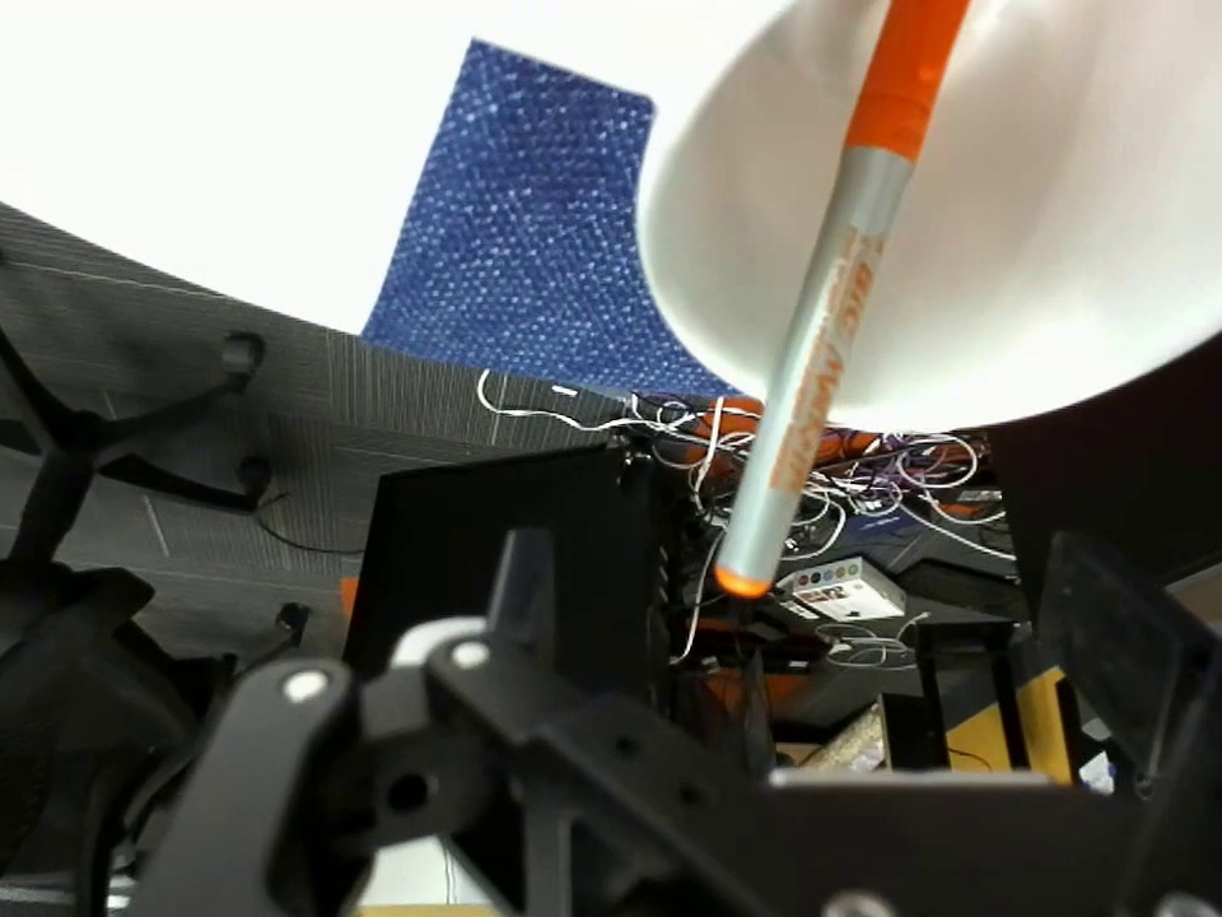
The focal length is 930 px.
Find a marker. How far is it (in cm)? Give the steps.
Location: (817, 333)
Edge pixels: (803, 282), (867, 303)
Size in the image = sqrt((867 - 803)^2 + (303 - 282)^2) = 67 px
Actual size: about 1.1 cm
Depth = focal length * actual size / size in the image = 930 * 1.1 / 67 = 15.3 cm
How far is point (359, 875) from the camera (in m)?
0.11
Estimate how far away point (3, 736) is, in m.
1.04
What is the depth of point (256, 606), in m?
2.27
